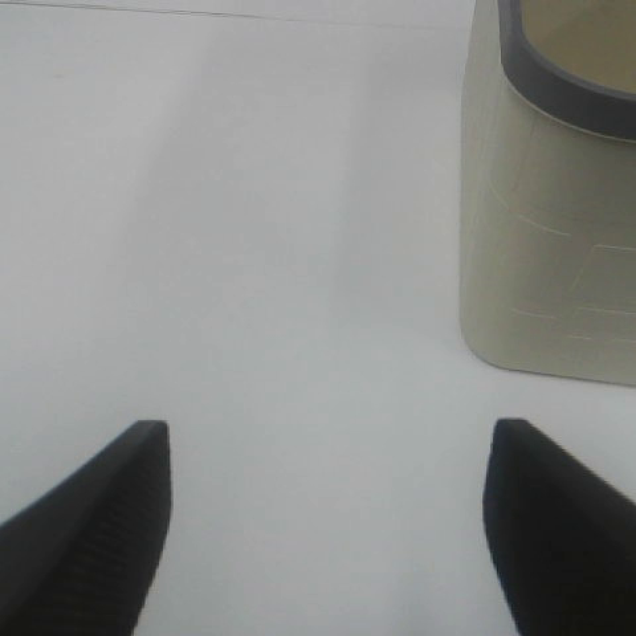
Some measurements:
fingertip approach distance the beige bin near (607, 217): 20.2 centimetres
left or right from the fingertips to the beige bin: right
